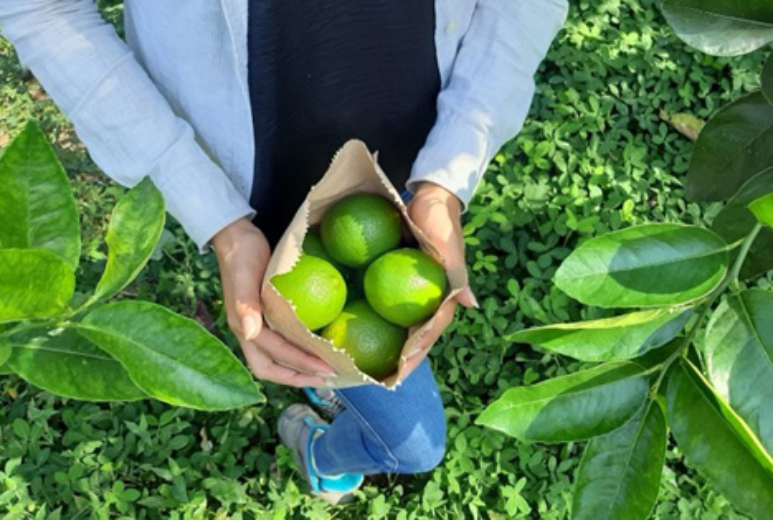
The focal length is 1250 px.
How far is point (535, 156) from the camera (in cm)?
171.3
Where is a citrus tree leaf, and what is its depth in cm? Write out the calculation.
Pixel: (170, 355)
Edges: (90, 312), (256, 401)
Apparent size = sqrt((256 - 90)^2 + (401 - 312)^2) = 188 px
Actual size: about 11.1 cm
Depth = focal length * actual size / apparent size = 1250 * 11.1 / 188 = 73.8 cm
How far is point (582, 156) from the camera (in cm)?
173.9
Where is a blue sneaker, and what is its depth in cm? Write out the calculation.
Pixel: (301, 448)
Edges: (288, 406), (342, 502)
Apparent size = sqrt((342 - 288)^2 + (502 - 406)^2) = 110 px
Actual size: about 13.1 cm
Depth = focal length * actual size / apparent size = 1250 * 13.1 / 110 = 148.9 cm
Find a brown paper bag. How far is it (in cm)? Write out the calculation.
Pixel: (291, 246)
Edges: (337, 385), (350, 141)
Apparent size = sqrt((350 - 337)^2 + (385 - 141)^2) = 244 px
Actual size: about 18.7 cm
Depth = focal length * actual size / apparent size = 1250 * 18.7 / 244 = 95.8 cm
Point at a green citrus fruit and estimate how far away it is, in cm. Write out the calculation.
Pixel: (367, 339)
Edges: (339, 314), (397, 365)
Apparent size = sqrt((397 - 339)^2 + (365 - 314)^2) = 77 px
Actual size: about 6.0 cm
Depth = focal length * actual size / apparent size = 1250 * 6.0 / 77 = 97.4 cm
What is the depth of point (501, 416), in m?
0.827
